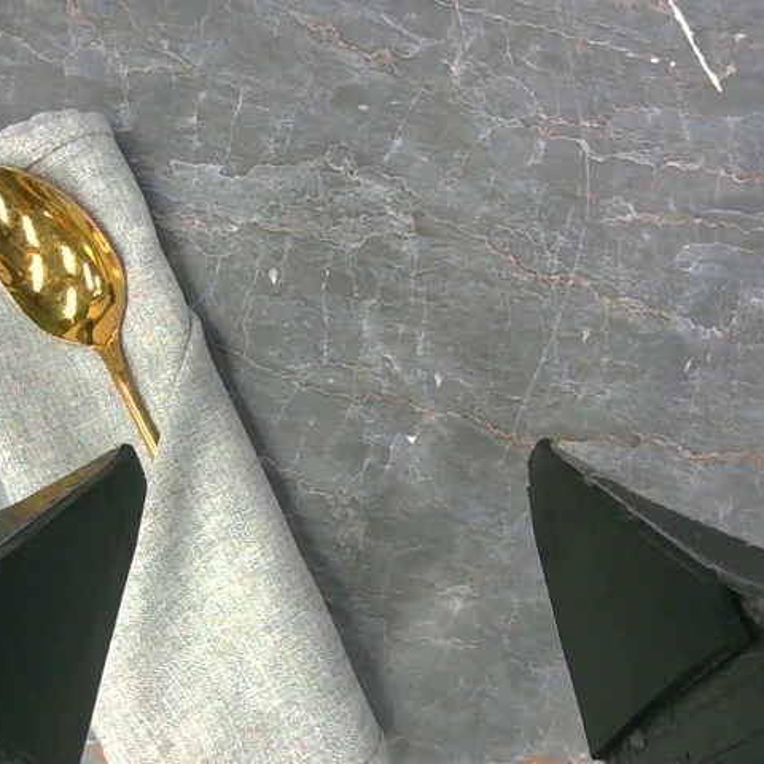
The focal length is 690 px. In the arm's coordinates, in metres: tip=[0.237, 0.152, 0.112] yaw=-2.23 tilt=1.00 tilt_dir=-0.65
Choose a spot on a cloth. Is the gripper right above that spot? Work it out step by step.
Cloth: at (229, 685)
Where the gripper would land: (341, 462)
Gap right in the image ≈ -0.036 m
Gap up in the image ≈ -0.074 m
Image right, in the arm's axes = (cos(yaw), sin(yaw)) = (cos(-2.23), sin(-2.23)) = (-0.612, -0.790)
Image up, in the arm's axes = (-sin(yaw), cos(yaw)) = (0.790, -0.612)
Move = gap right * image right + gap up * image up = -0.036 * (-0.612, -0.790) + (-0.074) * (0.790, -0.612) = (-0.036, 0.074) m
Target = tip + move = (0.237, 0.152) + (-0.036, 0.074) = (0.201, 0.226) m
Distance to move = sqrt((-0.036)^2 + 0.074^2) = 0.082 m
Lined up (within 0.02 m)? 0.082 >= 0.02, so no
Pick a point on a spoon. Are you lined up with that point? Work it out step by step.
Spoon: at (51, 255)
Where the gripper would land: (341, 462)
Gap right in the image ≈ -0.096 m
Gap up in the image ≈ 0.068 m
Image right, in the arm's axes = (cos(yaw), sin(yaw)) = (cos(-2.23), sin(-2.23)) = (-0.612, -0.790)
Image up, in the arm's axes = (-sin(yaw), cos(yaw)) = (0.790, -0.612)
Move = gap right * image right + gap up * image up = -0.096 * (-0.612, -0.790) + 0.068 * (0.790, -0.612) = (0.112, 0.034) m
Target = tip + move = (0.237, 0.152) + (0.112, 0.034) = (0.349, 0.186) m
Distance to move = sqrt(0.112^2 + 0.034^2) = 0.117 m
Lined up (within 0.02 m)? 0.117 >= 0.02, so no
